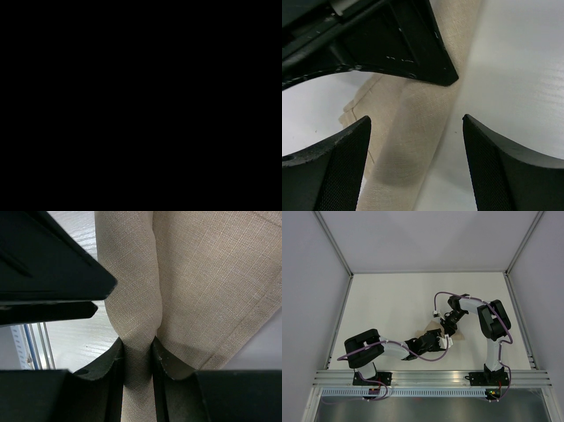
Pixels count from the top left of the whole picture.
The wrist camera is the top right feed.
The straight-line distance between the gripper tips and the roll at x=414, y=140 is 2 cm.
